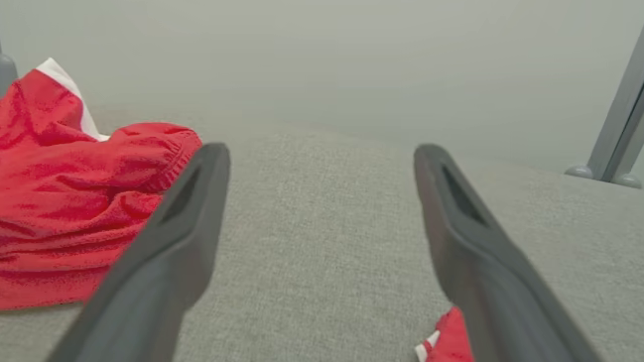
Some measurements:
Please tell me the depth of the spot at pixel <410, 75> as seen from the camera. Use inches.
27.0 in
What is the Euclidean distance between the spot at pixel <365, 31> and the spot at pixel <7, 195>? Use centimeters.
53.2 cm
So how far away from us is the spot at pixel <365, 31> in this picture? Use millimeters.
666 mm
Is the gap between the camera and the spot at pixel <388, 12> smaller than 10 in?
no
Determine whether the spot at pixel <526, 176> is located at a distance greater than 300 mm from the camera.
yes
